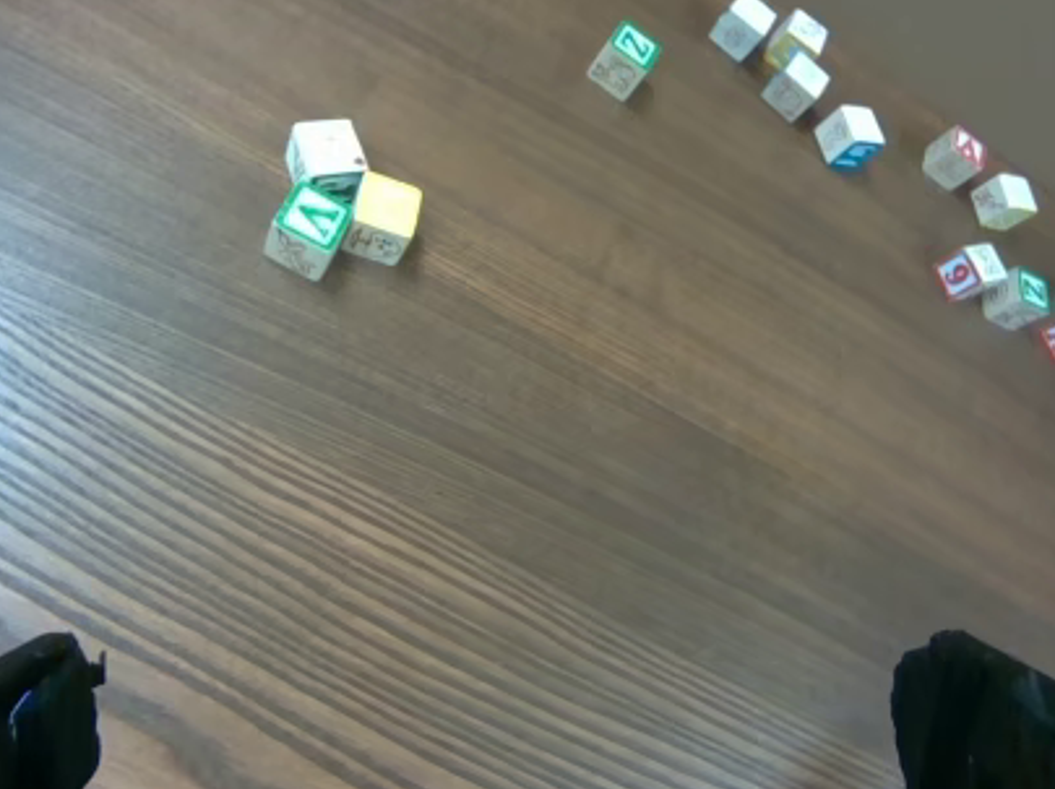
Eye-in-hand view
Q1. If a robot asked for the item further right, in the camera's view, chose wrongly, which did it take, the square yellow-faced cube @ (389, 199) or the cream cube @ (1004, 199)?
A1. the square yellow-faced cube

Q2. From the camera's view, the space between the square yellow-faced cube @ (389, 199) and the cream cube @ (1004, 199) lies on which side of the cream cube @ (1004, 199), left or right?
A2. left

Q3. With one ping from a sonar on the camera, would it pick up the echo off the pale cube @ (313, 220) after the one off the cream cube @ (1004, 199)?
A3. no

